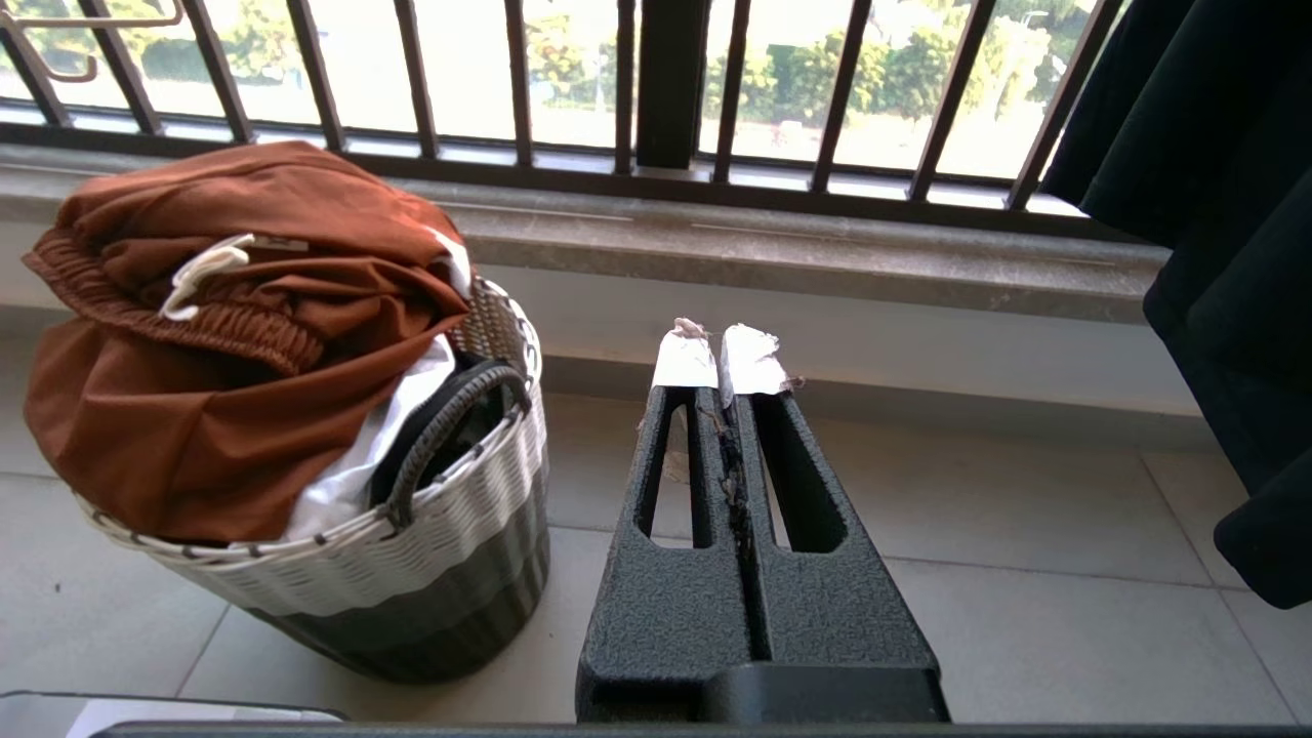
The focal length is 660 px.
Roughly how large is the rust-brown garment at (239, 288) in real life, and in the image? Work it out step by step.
Physical size ≈ 31.5 cm
Edges: (71, 488), (346, 162)
Apparent size = sqrt((346 - 71)^2 + (488 - 162)^2) = 426 px
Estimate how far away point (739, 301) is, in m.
0.910
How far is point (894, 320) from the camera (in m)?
0.907
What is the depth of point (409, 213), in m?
0.596
